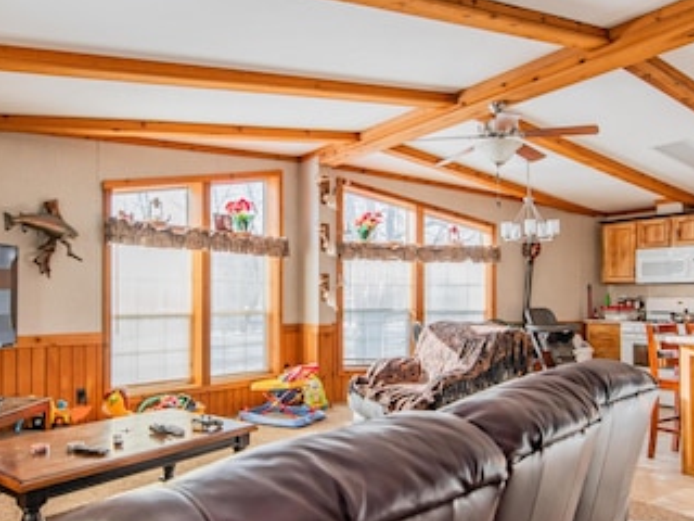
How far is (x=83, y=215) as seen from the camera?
4874 mm

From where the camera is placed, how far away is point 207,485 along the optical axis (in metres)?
0.72

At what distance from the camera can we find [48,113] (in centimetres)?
441

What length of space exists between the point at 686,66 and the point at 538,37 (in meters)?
1.34

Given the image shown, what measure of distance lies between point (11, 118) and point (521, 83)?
361 cm

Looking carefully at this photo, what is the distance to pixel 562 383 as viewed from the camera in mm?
1628

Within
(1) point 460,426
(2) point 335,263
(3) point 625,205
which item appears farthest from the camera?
(3) point 625,205

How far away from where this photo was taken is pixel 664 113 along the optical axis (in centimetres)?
522

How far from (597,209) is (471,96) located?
4.71 meters

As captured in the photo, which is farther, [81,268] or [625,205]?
[625,205]

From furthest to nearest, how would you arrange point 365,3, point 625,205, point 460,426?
point 625,205 → point 365,3 → point 460,426

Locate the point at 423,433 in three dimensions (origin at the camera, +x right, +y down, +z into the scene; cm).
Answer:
(13, 30, 103)

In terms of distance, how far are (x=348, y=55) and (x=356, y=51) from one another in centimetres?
8

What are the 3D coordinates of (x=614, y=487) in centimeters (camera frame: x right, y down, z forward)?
(86, 74, 199)

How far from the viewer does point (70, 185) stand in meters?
4.81

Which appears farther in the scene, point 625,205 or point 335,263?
point 625,205

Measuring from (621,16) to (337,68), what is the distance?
1657mm

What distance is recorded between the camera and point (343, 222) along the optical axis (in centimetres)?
677

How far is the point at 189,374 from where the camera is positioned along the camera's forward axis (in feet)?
18.3

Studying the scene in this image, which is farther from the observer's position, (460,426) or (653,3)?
(653,3)

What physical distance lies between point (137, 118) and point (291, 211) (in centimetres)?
210

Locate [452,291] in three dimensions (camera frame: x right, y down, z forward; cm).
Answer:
(126, 42, 760)

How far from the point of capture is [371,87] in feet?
14.9
